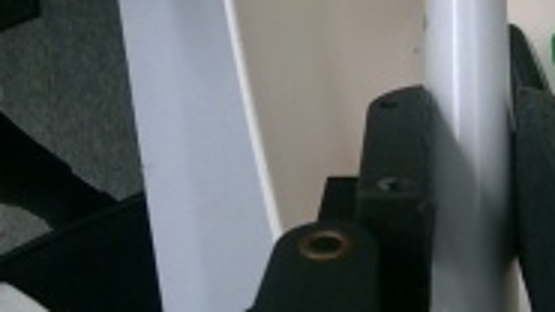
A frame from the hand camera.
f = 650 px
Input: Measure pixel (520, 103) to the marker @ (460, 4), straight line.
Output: 0.023 metres
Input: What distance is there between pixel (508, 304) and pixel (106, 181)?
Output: 1.134 metres
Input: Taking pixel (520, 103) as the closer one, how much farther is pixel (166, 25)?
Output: 0.241 metres
